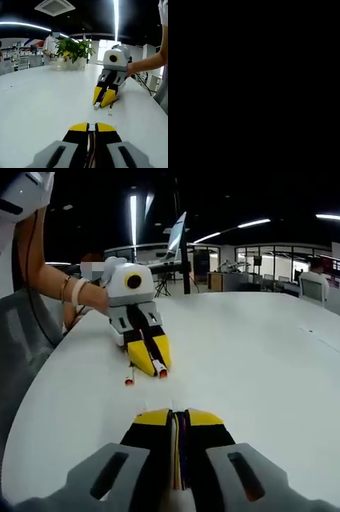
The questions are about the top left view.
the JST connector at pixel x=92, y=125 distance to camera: 109 millimetres
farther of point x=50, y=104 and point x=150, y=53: point x=150, y=53
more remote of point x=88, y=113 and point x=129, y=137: point x=88, y=113
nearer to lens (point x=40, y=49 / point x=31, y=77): point x=31, y=77
